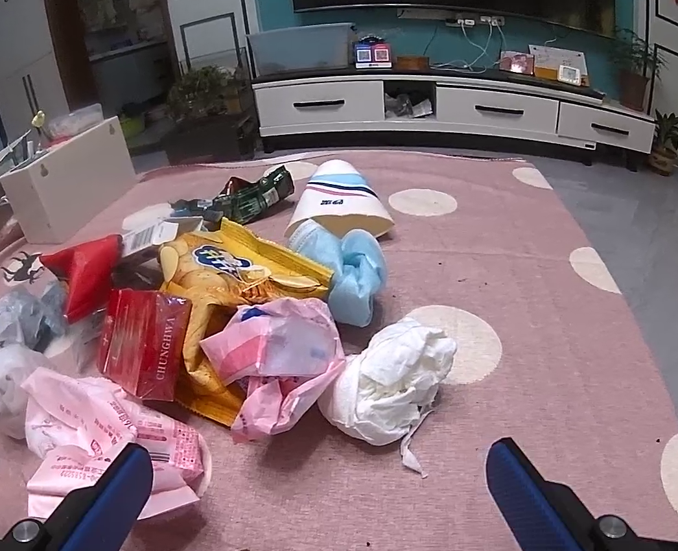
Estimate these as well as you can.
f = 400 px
Find the distance between point (487,448) and the camera. [m] Leave out the unit.
0.19
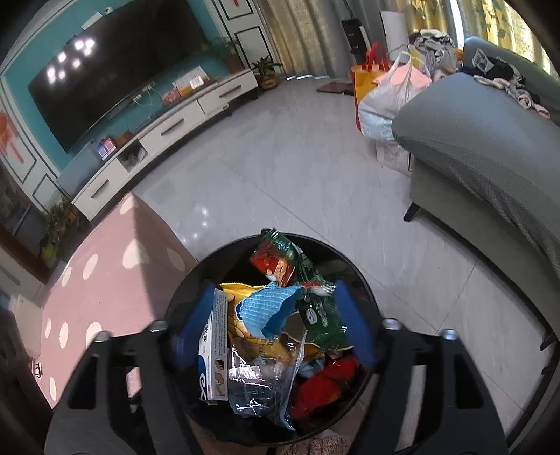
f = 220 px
Find the distance between point (317,223) and the camera. [m] Leave out the unit.
0.76
